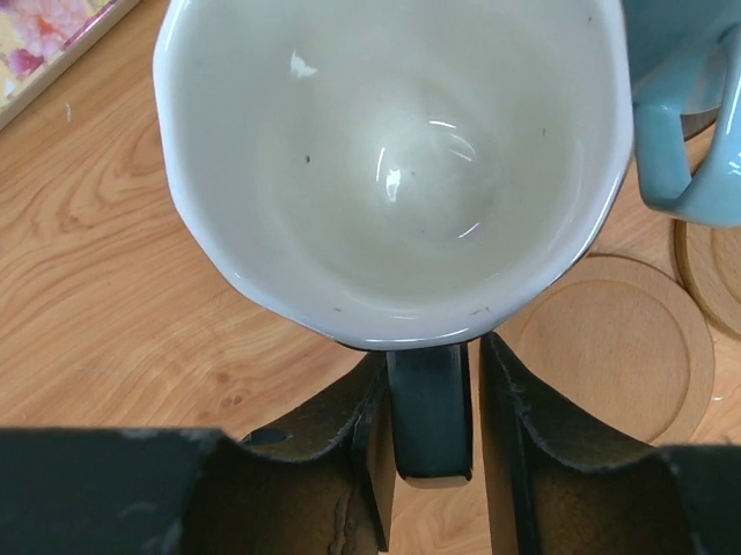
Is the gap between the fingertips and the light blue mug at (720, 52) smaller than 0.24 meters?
yes
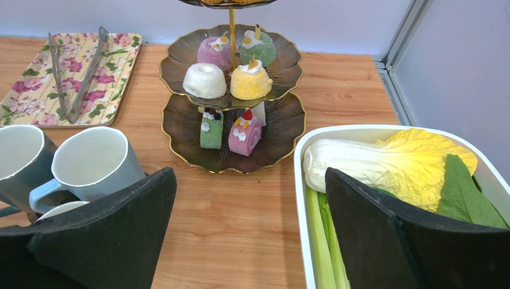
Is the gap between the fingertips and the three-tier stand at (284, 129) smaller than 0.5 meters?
yes
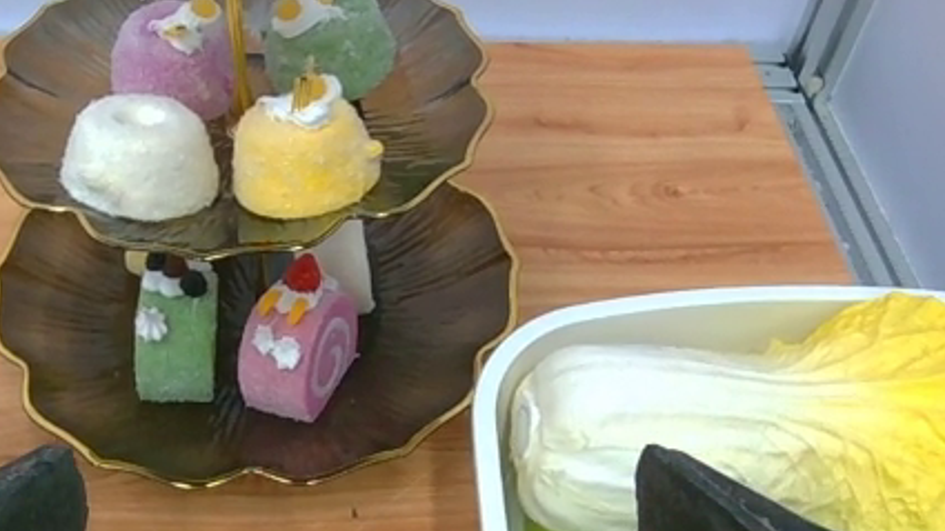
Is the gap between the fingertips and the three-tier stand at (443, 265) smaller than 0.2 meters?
no
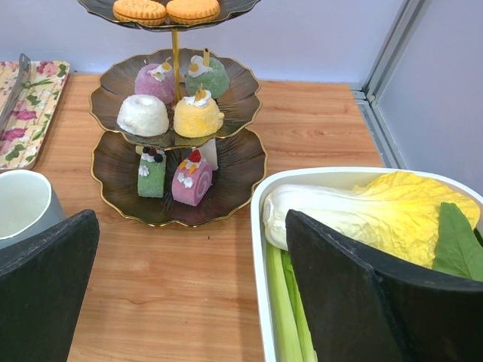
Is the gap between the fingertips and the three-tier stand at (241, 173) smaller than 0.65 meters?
yes
